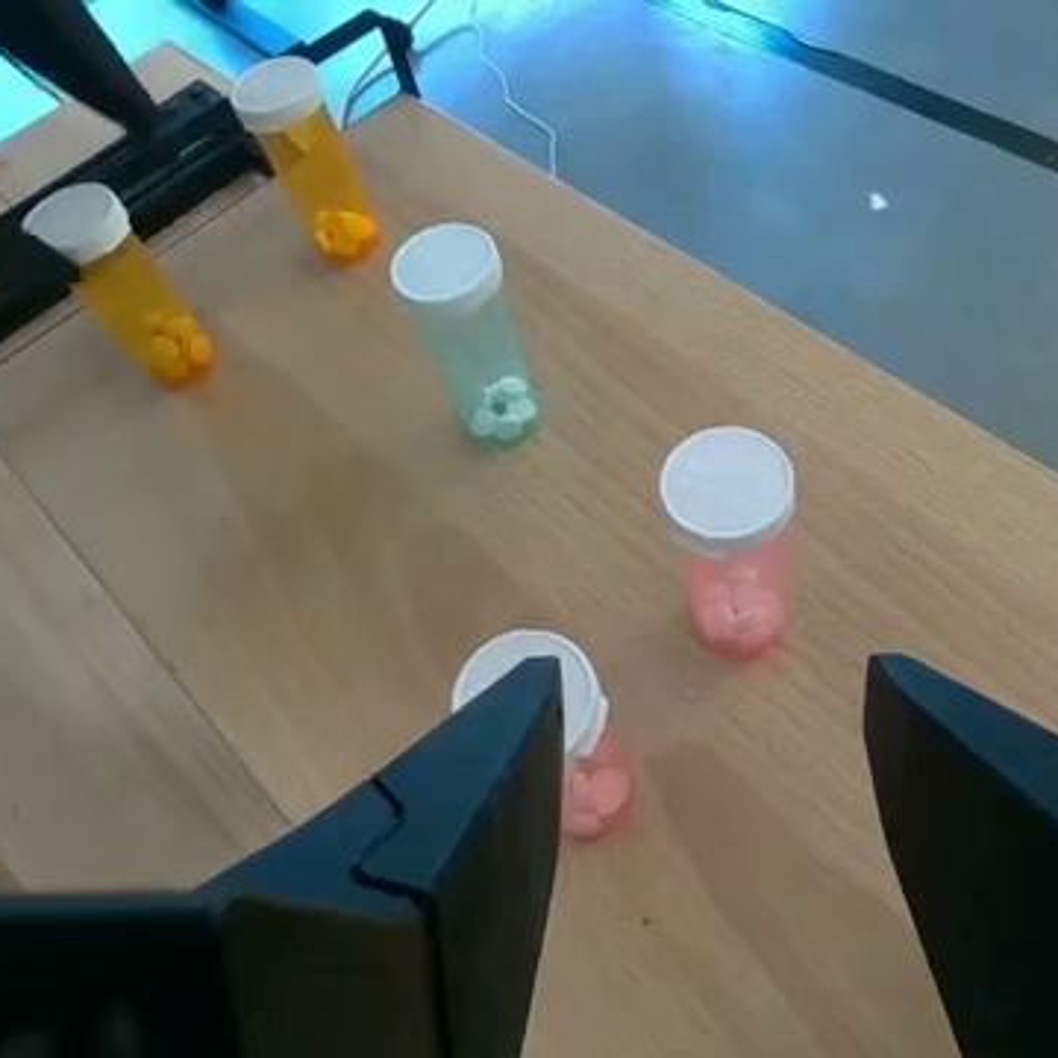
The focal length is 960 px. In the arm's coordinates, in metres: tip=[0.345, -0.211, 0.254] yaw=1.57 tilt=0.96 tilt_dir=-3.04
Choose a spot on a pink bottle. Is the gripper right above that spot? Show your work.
Pink bottle: pixel (727, 474)
Where the gripper would land: (768, 914)
Offset right in the picture ~ 0.000 m
Offset up in the picture ~ 0.068 m
Picture right, in the arm's axes = (cos(yaw), sin(yaw)) = (cos(1.57), sin(1.57)) = (0.001, 1.000)
Picture up, in the arm's axes = (-sin(yaw), cos(yaw)) = (-1.000, 0.001)
Move = offset right * picture right + offset up * picture up = 0.000 * (0.001, 1.000) + 0.068 * (-1.000, 0.001) = (-0.068, 0.000) m
New position = tip + move = (0.345, -0.211) + (-0.068, 0.000) = (0.277, -0.211) m
Distance to move = sqrt((-0.068)**2 + 0.000**2) = 0.068 m
Lined up (within 0.02 m)? 0.068 >= 0.02, so no
